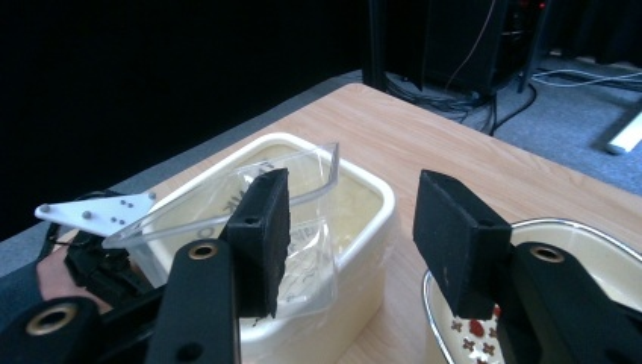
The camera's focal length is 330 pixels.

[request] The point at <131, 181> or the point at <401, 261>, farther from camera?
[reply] Looks like the point at <131, 181>.
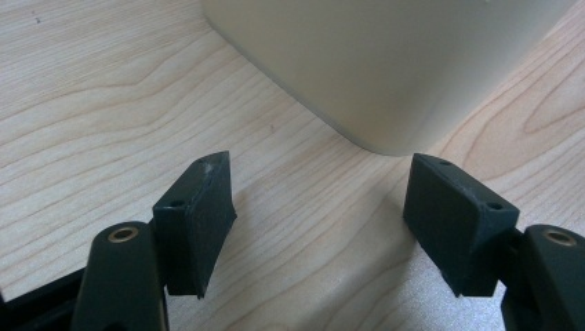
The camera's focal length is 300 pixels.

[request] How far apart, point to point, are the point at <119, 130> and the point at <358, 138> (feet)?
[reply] Best guess: 0.3 ft.
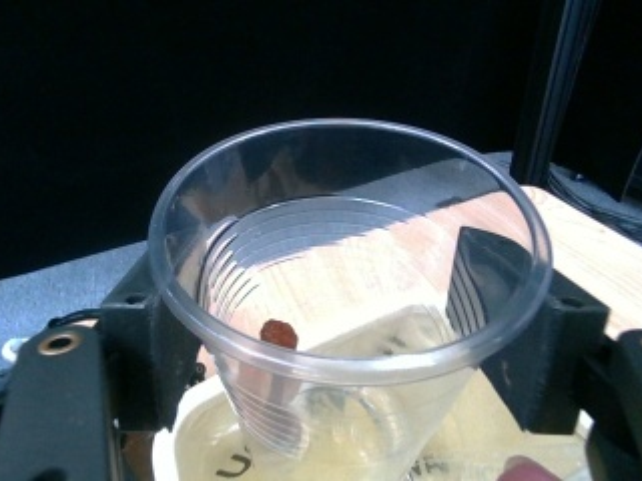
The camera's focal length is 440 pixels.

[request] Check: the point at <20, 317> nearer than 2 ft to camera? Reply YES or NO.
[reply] NO
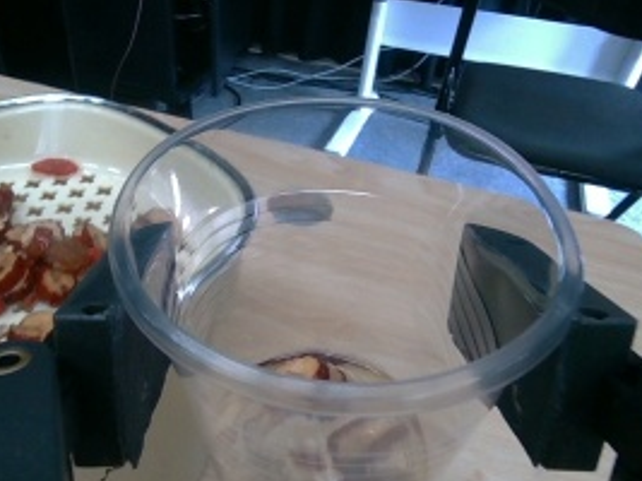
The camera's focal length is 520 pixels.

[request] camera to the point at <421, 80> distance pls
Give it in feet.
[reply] Roughly 6.8 ft from the viewpoint.
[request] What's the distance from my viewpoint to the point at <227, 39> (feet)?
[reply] Close to 5.5 ft.
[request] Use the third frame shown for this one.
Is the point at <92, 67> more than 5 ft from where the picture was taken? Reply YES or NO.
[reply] NO
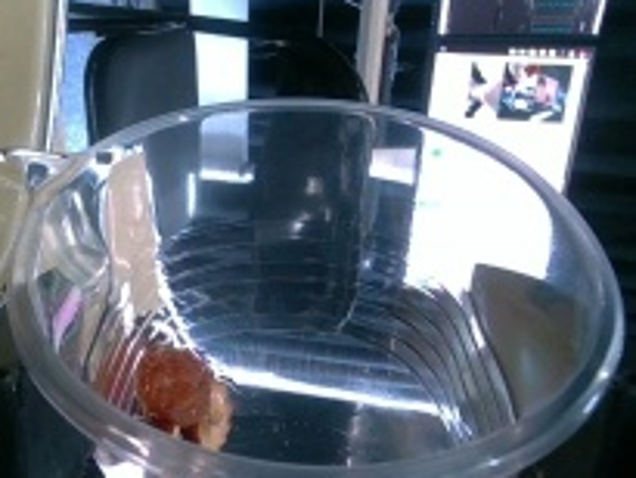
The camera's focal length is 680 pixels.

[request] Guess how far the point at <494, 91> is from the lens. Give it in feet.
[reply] Estimated at 6.1 ft.
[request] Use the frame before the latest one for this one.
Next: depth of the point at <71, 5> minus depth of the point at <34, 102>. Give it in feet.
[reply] 3.8 ft behind.
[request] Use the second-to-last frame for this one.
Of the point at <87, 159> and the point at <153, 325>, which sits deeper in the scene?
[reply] Looks like the point at <87, 159>.
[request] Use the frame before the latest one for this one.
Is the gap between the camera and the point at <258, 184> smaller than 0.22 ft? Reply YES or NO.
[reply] NO
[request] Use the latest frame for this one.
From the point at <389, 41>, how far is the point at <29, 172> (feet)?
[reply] Just about 4.9 ft.
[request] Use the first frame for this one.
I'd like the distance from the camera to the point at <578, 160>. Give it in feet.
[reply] About 4.2 ft from the camera.
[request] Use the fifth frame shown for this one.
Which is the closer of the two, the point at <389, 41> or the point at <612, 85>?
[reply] The nearer one is the point at <389, 41>.
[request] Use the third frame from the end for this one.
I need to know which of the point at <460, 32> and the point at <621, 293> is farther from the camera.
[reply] It would be the point at <460, 32>.
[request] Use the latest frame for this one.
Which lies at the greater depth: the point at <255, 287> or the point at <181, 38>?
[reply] The point at <181, 38> is the more distant one.
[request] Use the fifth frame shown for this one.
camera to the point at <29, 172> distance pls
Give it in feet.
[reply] That's 0.5 ft.
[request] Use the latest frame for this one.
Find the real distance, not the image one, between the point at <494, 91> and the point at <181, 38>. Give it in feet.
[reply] ~3.4 ft
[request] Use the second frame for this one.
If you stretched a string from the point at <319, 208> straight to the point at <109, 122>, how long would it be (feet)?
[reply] Roughly 0.3 ft in a straight line.
